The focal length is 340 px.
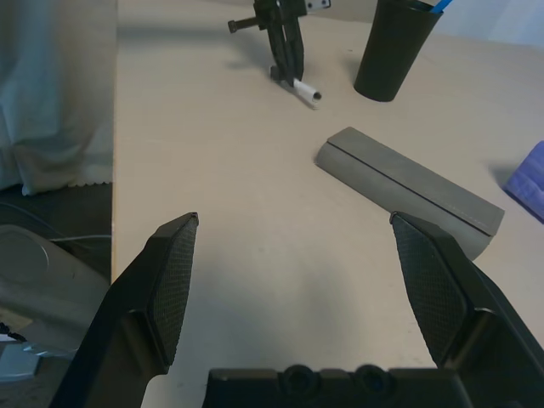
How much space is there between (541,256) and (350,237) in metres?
0.177

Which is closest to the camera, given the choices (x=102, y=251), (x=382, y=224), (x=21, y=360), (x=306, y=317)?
(x=306, y=317)

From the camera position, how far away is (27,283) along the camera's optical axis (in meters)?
0.331

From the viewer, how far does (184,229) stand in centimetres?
11.3

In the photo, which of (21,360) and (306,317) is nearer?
(306,317)

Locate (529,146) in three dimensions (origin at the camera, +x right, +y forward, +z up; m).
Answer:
(0.360, 0.449, 0.078)

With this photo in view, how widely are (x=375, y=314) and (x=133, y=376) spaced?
0.580ft

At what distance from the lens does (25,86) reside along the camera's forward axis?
3.359ft

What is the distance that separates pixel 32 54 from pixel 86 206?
1.725 ft

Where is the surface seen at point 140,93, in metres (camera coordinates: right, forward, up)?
(-0.139, 0.369, 0.121)

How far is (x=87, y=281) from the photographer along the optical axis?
1.330ft

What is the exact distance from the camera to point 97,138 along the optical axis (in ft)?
4.111

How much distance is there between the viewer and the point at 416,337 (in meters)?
0.211

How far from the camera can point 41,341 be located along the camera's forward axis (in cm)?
37.3

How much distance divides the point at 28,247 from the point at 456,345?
0.397 meters

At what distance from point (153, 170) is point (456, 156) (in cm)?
34.2

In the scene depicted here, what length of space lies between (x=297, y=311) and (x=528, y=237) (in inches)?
9.61

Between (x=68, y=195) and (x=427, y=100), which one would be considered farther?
(x=68, y=195)

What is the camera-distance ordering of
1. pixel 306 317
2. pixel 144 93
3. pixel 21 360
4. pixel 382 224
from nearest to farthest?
pixel 306 317
pixel 382 224
pixel 144 93
pixel 21 360

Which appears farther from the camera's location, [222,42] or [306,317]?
[222,42]

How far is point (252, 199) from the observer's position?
27.9 centimetres

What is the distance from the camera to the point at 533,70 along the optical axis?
77.9 centimetres

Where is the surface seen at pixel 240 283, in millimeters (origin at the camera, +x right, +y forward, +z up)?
(-16, 219, -52)
